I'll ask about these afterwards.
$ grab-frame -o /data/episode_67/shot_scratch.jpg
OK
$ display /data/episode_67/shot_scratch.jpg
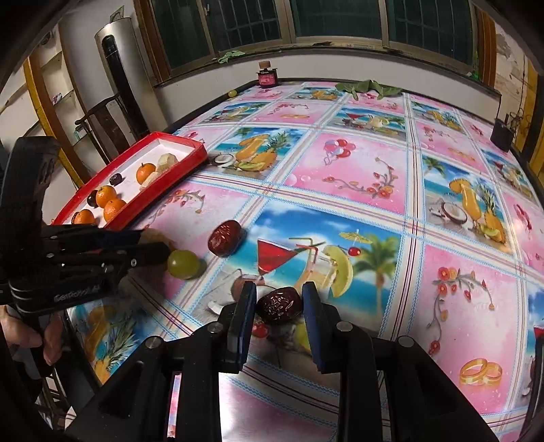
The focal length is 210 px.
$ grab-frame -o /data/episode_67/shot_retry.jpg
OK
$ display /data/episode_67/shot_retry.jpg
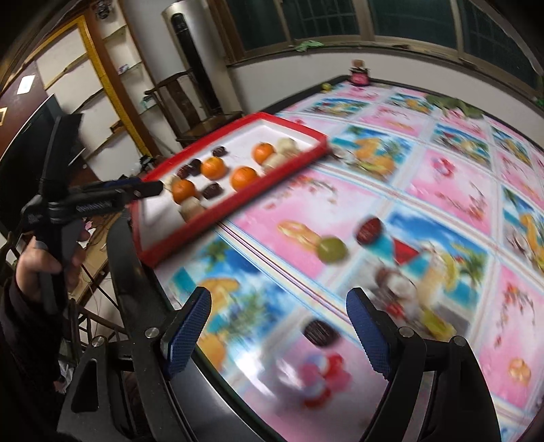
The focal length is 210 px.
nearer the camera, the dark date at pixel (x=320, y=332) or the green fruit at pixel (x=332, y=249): The dark date.
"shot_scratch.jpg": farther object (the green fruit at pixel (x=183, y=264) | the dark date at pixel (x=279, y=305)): The green fruit.
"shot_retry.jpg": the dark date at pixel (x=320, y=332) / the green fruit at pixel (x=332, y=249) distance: 7.0 centimetres.
